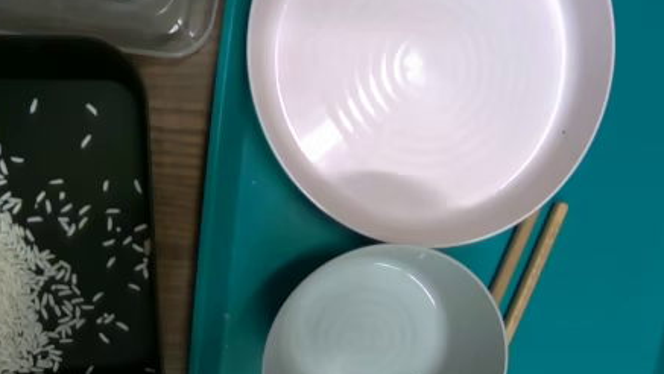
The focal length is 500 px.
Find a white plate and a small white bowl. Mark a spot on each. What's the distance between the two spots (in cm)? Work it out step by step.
White plate: at (430, 81), depth ≈ 25.6 cm
Small white bowl: at (386, 351), depth ≈ 27.7 cm
Gap in the image plane ≈ 14.6 cm
Depth gap = 27.7 - 25.6 = 2.1 cm
Distance = √(gap in the image plane² + depth gap²) = √(14.6² + 2.1²) = 14.8 cm
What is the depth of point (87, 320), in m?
0.256
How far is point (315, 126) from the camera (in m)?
0.250
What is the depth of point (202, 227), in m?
0.244
